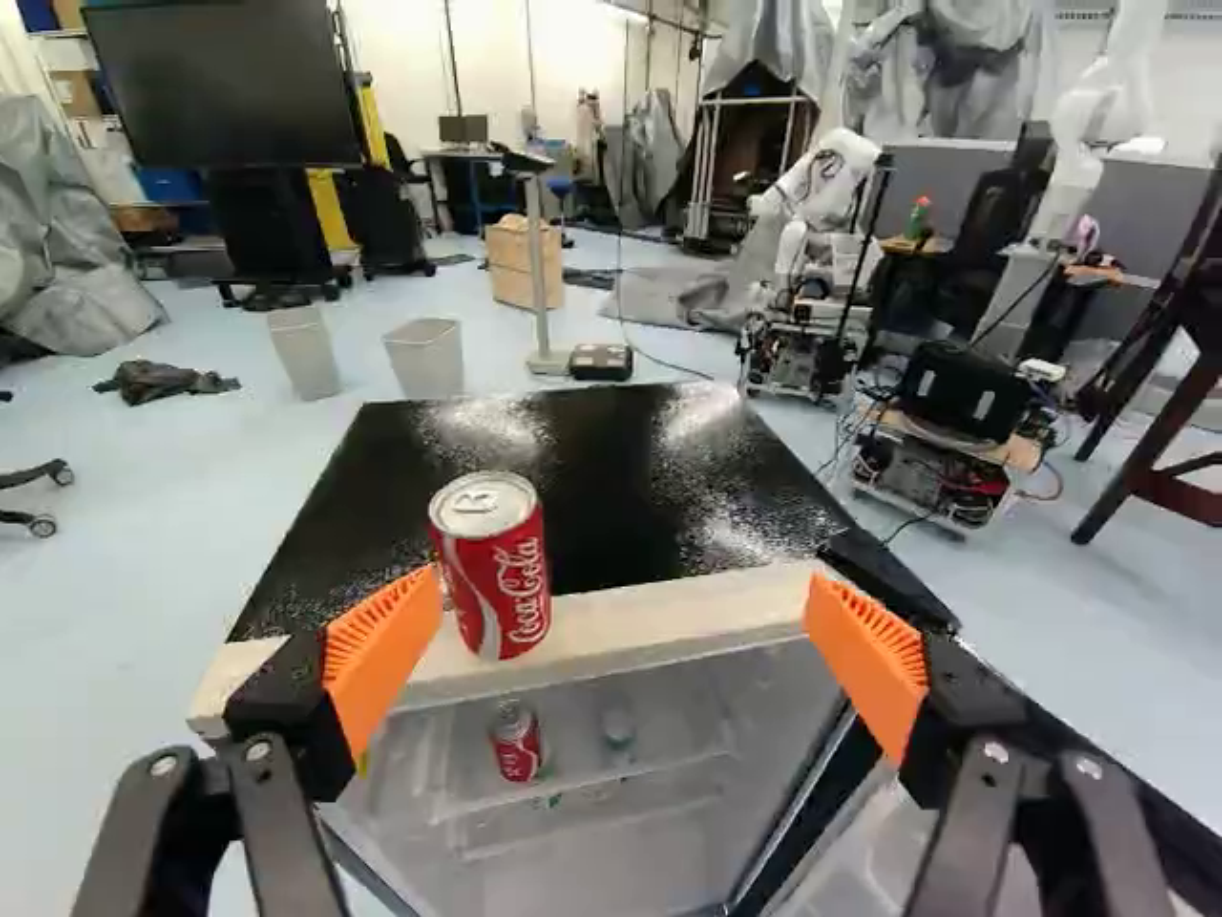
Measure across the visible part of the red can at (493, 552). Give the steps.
Actual span ≈ 11.3 cm
Edges: (477, 473), (514, 655)
Apparent span = sqrt((514 - 477)^2 + (655 - 473)^2) = 186 px
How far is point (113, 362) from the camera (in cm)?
268.2
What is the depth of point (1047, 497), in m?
1.750
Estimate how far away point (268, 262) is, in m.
3.579
